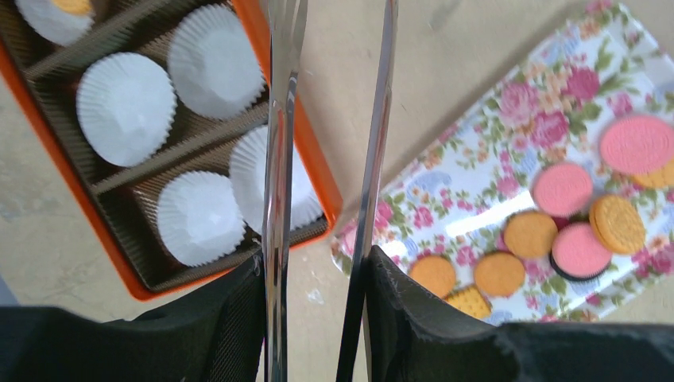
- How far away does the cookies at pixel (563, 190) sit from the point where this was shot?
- About 11.0 inches
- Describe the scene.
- Two long, shiny gripper fingers reach over a pale surface. On the left is an orange-edged box with dark compartments holding white fluted paper cups, and on the right is a floral tray with round pink and tan cookies and some other biscuits on it.
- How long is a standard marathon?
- A standard marathon is about 42.2 kilometres long.
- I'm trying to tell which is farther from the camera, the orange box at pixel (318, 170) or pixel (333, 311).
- Pixel (333, 311)
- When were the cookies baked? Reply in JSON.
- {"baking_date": null, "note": "can't tell from the photo"}
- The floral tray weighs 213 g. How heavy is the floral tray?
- The floral tray weighs 213 g.
